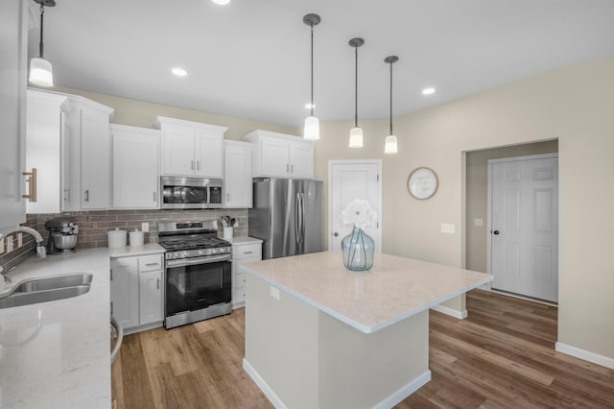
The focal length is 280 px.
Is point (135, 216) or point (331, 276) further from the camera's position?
point (135, 216)

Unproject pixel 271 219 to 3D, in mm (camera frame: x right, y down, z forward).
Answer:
(-468, 199, 3801)

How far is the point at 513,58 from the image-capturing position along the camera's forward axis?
252 centimetres

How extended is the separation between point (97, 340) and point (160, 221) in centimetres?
273

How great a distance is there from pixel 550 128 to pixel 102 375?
384cm

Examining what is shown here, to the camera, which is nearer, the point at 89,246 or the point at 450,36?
the point at 450,36

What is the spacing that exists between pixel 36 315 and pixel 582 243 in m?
4.06

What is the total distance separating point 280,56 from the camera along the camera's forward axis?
2.48 m

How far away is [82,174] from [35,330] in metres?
2.11

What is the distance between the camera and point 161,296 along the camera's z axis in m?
3.15

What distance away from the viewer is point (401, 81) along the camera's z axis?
301 cm

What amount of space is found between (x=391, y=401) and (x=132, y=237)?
311 cm

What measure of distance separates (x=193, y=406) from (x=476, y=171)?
15.9ft

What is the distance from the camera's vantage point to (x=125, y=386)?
2.21 meters

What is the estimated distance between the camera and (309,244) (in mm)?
4113

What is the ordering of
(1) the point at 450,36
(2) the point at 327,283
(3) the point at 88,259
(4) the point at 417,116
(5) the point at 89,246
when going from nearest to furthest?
(2) the point at 327,283 < (1) the point at 450,36 < (3) the point at 88,259 < (5) the point at 89,246 < (4) the point at 417,116

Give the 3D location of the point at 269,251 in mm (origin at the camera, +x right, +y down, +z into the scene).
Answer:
(-508, 624, 3814)

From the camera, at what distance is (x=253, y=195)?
4133 millimetres

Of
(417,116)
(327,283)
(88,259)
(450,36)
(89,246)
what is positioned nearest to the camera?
(327,283)

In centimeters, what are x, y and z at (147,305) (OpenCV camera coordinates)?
(-173, 110, 308)

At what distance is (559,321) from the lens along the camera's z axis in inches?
109

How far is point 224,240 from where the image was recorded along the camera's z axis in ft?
12.3
